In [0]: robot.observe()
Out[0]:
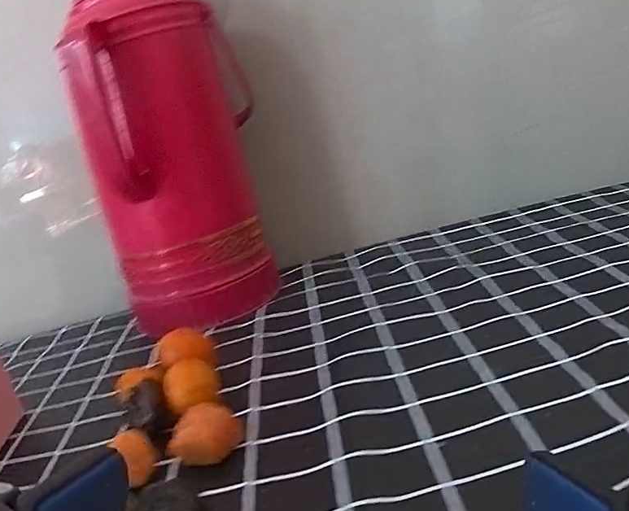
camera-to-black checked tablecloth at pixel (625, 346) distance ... 31.6 cm
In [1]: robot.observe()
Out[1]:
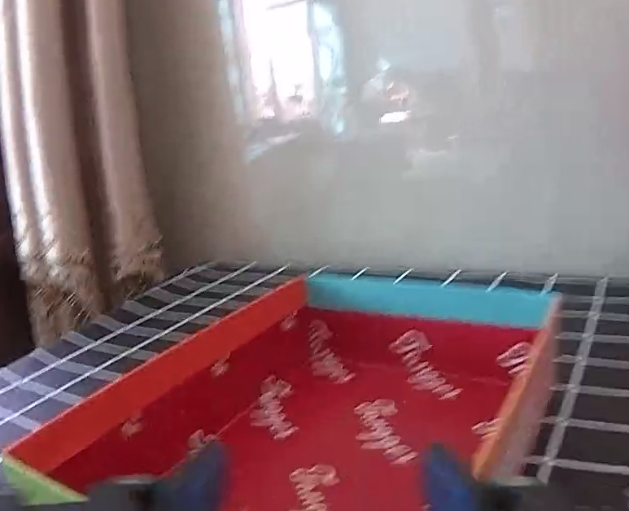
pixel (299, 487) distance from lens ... 26.4 cm
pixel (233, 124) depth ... 69.1 cm
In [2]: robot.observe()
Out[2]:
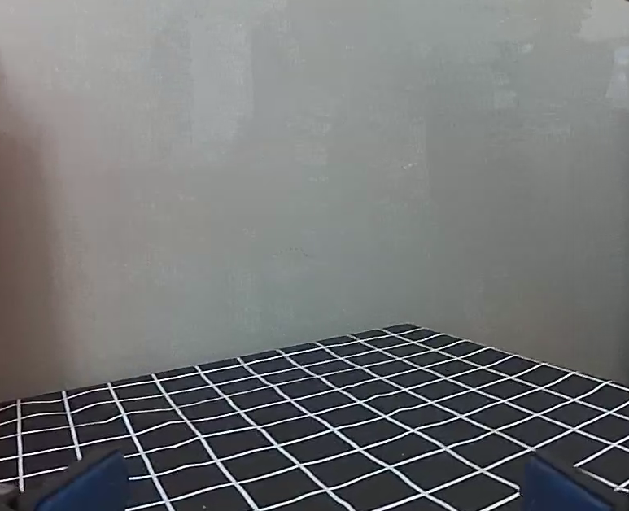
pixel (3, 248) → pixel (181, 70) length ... 25.9 cm
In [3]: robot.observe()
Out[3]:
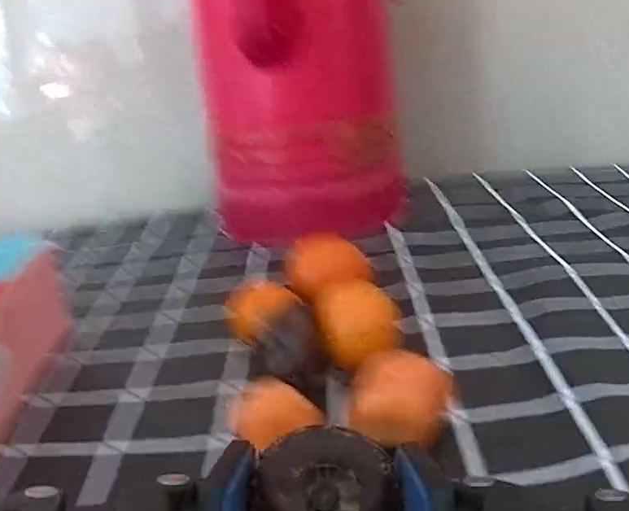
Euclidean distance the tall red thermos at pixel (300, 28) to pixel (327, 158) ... 8.8 cm
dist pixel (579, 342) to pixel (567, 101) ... 35.0 cm
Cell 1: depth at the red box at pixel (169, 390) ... 29.0 cm
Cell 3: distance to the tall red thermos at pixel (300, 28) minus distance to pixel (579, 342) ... 10.9 cm
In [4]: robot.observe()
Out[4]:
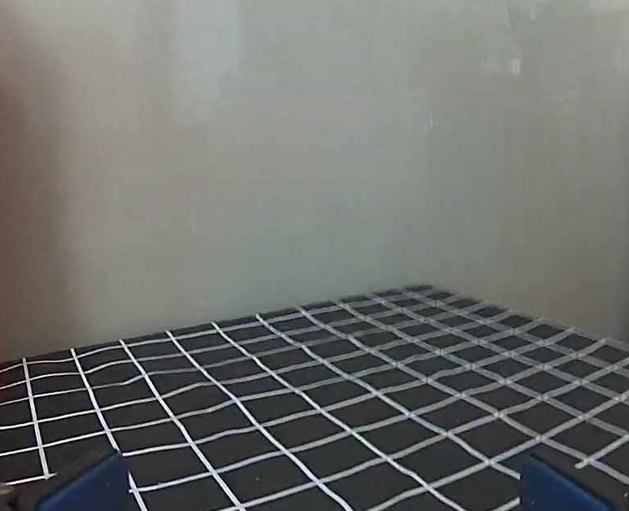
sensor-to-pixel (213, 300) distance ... 61.0 cm
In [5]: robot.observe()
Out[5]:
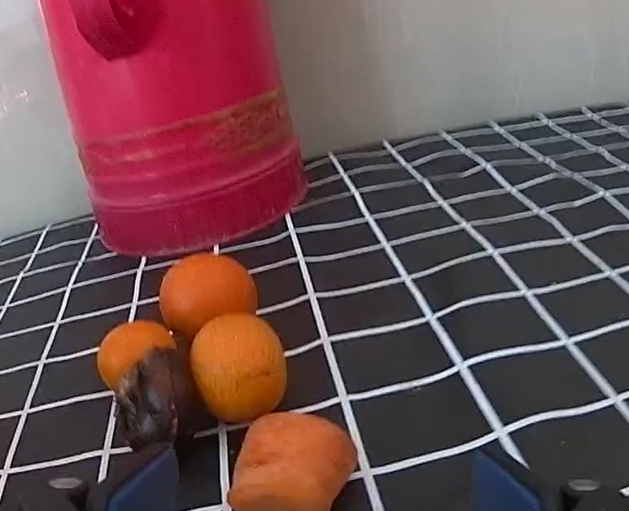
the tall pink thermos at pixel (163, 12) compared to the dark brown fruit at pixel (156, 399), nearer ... the dark brown fruit
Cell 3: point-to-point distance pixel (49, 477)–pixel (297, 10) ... 29.9 cm
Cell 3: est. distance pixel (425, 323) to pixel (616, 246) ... 16.1 cm
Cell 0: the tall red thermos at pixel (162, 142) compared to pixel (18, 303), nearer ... the tall red thermos at pixel (162, 142)
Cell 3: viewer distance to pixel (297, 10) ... 36.2 cm
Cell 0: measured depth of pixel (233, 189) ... 52.9 cm
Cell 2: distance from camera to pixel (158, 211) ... 61.2 cm
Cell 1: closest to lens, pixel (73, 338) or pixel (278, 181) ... pixel (73, 338)
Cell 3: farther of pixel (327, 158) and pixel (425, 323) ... pixel (327, 158)
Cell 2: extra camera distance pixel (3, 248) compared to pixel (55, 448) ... 12.4 cm
